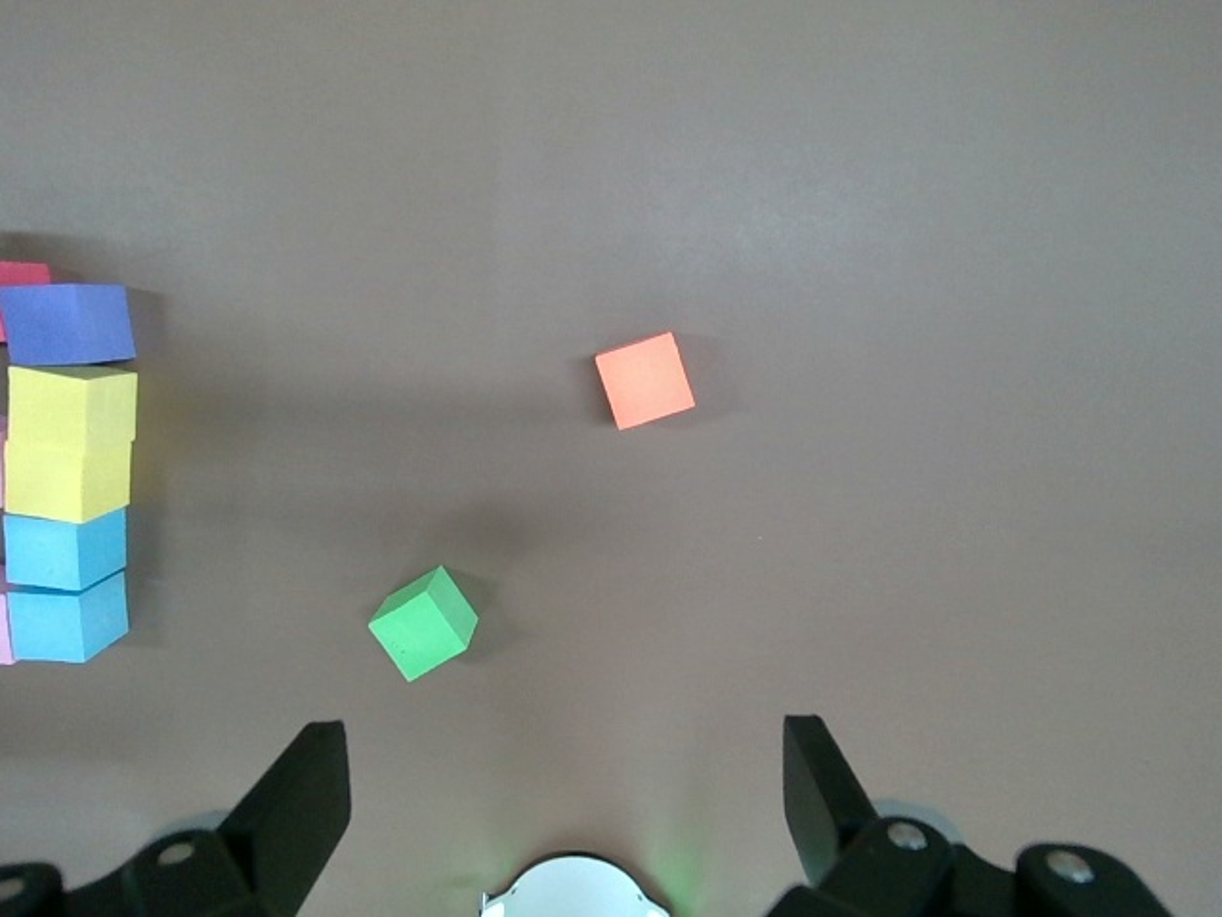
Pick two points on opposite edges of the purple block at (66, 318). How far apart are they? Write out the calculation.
Real size: about 5.9 cm
Edge pixels: (64, 285), (70, 363)
Apparent size = sqrt((70 - 64)^2 + (363 - 285)^2) = 78 px
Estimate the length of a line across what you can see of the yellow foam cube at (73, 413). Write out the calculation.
Real size: about 6.5 cm
Edge pixels: (73, 367), (73, 449)
Apparent size = 449 - 367 = 82 px
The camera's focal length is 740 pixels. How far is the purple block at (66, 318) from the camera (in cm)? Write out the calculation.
Distance = focal length * real size / apparent size = 740 * 5.9 / 78 = 56.0 cm
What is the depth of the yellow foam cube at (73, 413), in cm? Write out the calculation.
Distance = focal length * real size / apparent size = 740 * 6.5 / 82 = 58.7 cm
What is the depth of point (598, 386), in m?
0.628
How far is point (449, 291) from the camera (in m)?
0.611
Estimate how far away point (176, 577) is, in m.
0.669
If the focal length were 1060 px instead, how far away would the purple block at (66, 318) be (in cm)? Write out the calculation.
Distance = focal length * real size / apparent size = 1060 * 5.9 / 78 = 80.2 cm
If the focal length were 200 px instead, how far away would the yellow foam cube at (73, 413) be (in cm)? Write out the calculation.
Distance = focal length * real size / apparent size = 200 * 6.5 / 82 = 15.9 cm
